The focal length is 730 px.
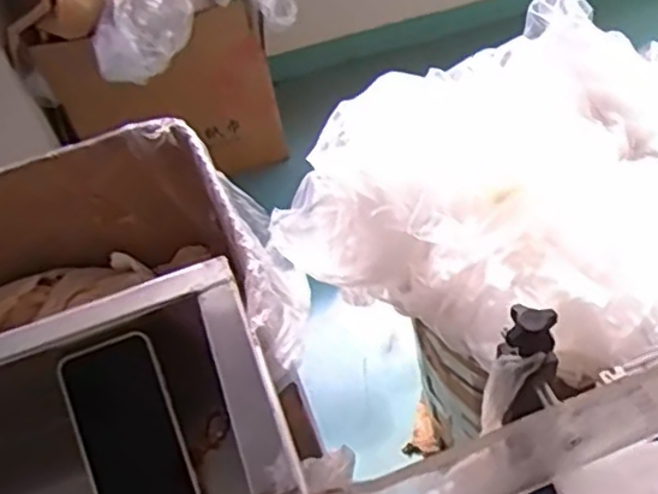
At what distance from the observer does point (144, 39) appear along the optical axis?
1645 millimetres

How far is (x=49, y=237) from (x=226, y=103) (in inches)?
32.44

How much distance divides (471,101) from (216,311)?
561mm

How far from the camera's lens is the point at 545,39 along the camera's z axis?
1.17 metres

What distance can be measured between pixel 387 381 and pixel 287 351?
2.953ft

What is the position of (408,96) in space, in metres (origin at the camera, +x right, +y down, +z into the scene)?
(0.111, -0.209, 1.008)

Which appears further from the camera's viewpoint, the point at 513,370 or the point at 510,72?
the point at 510,72

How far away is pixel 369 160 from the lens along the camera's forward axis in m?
0.96

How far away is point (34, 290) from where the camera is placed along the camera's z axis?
3.889 feet

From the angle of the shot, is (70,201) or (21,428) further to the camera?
(70,201)

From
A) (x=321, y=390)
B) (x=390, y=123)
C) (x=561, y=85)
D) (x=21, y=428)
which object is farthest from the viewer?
(x=321, y=390)

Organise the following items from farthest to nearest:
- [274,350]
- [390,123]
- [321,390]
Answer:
1. [321,390]
2. [390,123]
3. [274,350]

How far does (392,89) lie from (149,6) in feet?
2.72

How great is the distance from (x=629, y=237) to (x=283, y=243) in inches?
19.93

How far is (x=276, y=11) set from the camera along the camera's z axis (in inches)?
69.04

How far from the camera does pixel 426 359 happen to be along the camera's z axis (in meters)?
1.23

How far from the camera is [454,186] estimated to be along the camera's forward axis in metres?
0.98

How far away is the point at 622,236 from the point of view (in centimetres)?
96.4

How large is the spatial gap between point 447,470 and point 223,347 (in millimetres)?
207

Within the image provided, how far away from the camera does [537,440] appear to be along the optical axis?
54.6cm

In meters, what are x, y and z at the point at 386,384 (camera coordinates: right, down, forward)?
(0.136, 0.317, 1.726)

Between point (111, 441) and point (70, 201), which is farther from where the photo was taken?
point (70, 201)

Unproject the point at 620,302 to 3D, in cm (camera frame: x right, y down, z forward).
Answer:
(34.3, 6.6, 83.1)
